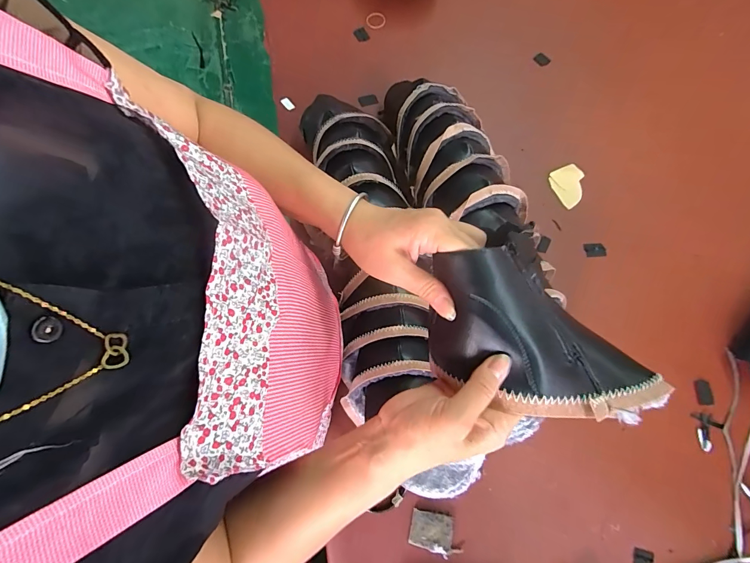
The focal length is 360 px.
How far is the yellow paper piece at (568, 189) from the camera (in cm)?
77.5
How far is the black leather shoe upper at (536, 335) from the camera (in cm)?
31.6
